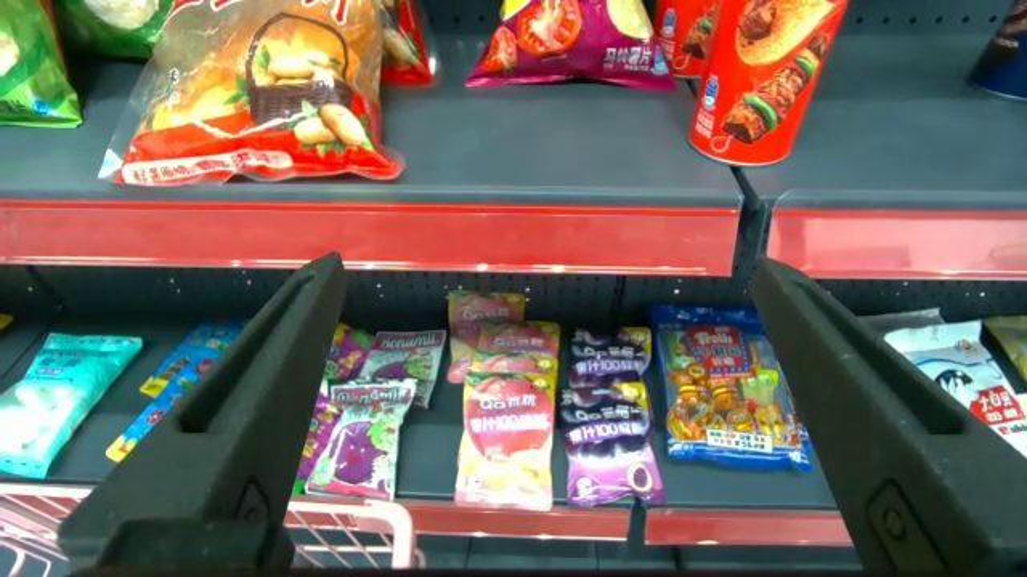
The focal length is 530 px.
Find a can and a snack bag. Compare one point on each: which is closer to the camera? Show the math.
Can: pixel (775, 32), depth ≈ 28.1 cm
Snack bag: pixel (562, 39), depth ≈ 39.6 cm
Depths: 28.1 < 39.6
Answer: can
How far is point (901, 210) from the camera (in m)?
0.29
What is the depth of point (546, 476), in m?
0.60
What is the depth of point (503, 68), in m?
0.42
